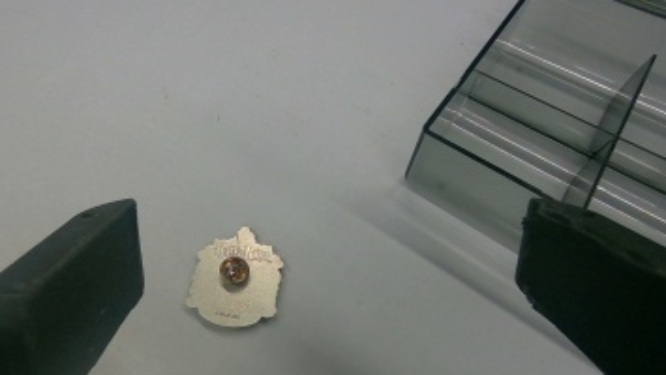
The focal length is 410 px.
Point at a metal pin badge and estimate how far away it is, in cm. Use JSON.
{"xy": [237, 278], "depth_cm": 15.6}
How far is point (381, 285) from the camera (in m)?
0.159
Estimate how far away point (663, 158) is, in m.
0.186
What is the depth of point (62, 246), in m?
0.070
